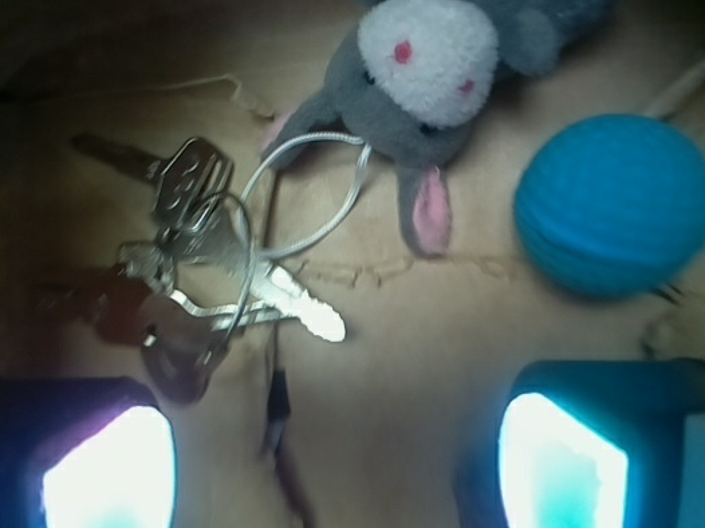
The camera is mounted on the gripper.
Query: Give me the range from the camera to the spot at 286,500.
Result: The camera is 12.7 centimetres from the spot at 286,500.
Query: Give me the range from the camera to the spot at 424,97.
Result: The camera is 9.2 centimetres from the spot at 424,97.
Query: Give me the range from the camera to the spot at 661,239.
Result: The camera is 8.6 centimetres from the spot at 661,239.
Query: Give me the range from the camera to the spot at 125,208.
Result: The camera is 13.1 centimetres from the spot at 125,208.
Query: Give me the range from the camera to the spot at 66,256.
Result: The camera is 13.3 centimetres from the spot at 66,256.
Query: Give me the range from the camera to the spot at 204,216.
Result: The camera is 12.8 centimetres from the spot at 204,216.
